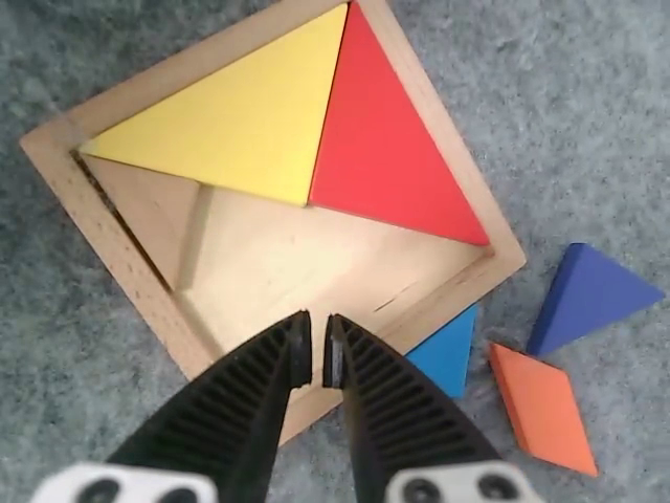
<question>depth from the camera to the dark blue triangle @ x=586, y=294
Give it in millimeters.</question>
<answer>I'd estimate 186 mm.</answer>
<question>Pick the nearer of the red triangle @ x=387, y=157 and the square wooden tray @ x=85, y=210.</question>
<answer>the square wooden tray</answer>
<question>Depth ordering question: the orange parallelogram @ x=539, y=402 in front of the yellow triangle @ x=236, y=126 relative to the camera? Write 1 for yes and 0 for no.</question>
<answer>0</answer>
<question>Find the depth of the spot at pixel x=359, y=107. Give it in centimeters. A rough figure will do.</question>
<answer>Its depth is about 16 cm.</answer>
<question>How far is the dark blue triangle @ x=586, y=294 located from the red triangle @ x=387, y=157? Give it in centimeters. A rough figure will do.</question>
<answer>The distance is about 10 cm.</answer>
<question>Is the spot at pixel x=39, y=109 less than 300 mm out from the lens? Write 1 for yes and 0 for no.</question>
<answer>1</answer>
